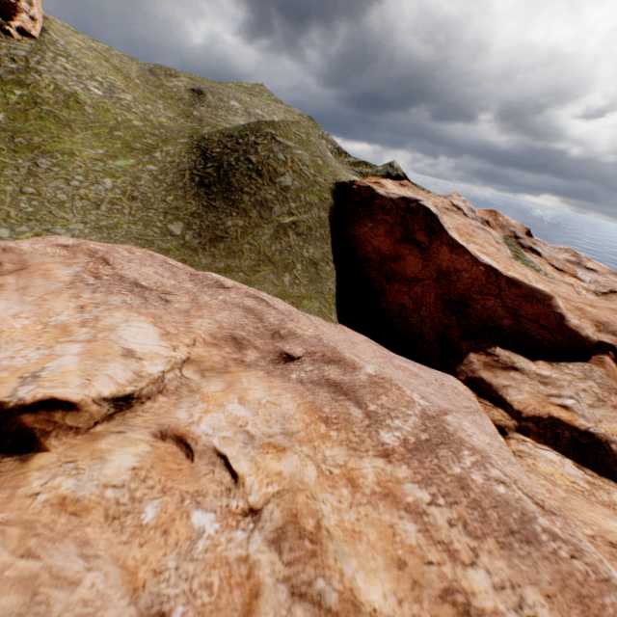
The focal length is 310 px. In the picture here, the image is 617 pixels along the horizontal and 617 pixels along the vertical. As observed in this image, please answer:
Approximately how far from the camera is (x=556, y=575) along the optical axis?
29.8 ft

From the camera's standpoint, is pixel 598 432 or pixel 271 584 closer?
pixel 271 584

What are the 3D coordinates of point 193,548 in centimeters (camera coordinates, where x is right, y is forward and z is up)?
(-343, 918, -713)

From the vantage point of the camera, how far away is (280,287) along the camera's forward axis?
23531 millimetres

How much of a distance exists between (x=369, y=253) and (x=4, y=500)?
26175 mm

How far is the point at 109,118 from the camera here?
1352 inches

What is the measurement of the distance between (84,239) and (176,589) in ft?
70.3

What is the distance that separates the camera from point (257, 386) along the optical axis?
14.4m

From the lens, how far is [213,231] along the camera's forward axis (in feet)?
81.3

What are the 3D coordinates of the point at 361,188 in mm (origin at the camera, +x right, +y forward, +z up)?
(4995, 29328, 11410)

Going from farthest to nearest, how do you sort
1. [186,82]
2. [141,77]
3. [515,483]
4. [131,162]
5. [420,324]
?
[186,82], [141,77], [131,162], [420,324], [515,483]

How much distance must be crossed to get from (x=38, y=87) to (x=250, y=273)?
32182 mm

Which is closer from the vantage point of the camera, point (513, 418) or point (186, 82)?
point (513, 418)

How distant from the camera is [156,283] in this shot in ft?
59.8

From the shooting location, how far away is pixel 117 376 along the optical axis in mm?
12492

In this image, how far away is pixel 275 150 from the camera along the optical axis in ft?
97.6

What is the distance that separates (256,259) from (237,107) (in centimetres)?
4473

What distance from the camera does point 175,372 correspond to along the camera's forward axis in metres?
13.9

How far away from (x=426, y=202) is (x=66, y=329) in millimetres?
25948

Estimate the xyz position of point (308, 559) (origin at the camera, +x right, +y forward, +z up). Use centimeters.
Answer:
(-1, 923, -751)

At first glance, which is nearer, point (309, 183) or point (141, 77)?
point (309, 183)

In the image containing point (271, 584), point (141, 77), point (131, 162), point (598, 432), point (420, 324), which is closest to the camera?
point (271, 584)

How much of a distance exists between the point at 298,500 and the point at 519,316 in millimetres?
21849
